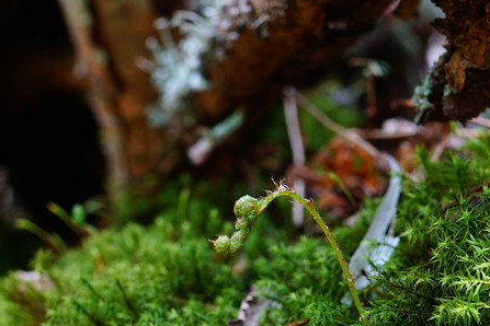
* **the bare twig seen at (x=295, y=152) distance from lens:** 26.8 centimetres
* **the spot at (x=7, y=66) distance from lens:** 39.0 centimetres
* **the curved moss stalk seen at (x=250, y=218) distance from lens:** 17.0 centimetres
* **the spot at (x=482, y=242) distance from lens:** 16.9 centimetres
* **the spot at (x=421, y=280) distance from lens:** 17.0 centimetres
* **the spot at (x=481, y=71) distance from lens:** 18.1 centimetres
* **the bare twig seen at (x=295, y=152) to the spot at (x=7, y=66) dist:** 19.8 centimetres
